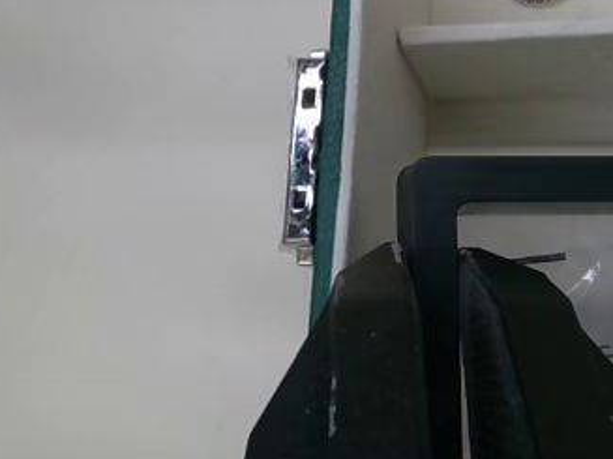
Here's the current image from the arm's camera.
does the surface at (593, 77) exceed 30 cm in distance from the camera No.
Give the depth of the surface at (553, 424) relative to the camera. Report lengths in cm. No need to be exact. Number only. 6
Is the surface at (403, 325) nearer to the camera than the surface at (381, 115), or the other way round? surface at (403, 325)
